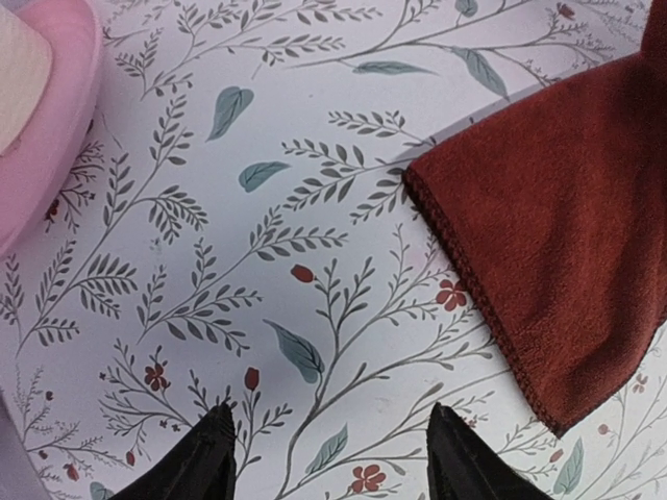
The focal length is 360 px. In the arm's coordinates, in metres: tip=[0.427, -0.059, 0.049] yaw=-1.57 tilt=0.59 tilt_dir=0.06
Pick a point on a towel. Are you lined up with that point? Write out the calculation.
Towel: at (543, 200)
Where the gripper would land: (336, 385)
Error right in the picture ~ 0.093 m
Error up in the picture ~ 0.077 m
Picture right, in the arm's axes = (cos(yaw), sin(yaw)) = (cos(-1.57), sin(-1.57)) = (0.001, -1.000)
Picture up, in the arm's axes = (-sin(yaw), cos(yaw)) = (1.000, 0.001)
Move = error right * picture right + error up * picture up = 0.093 * (0.001, -1.000) + 0.077 * (1.000, 0.001) = (0.077, -0.093) m
Goal = tip + move = (0.427, -0.059) + (0.077, -0.093) = (0.504, -0.152) m
Distance to move = sqrt(0.077**2 + (-0.093)**2) = 0.121 m
Lined up (within 0.02 m)? 0.121 >= 0.02, so no
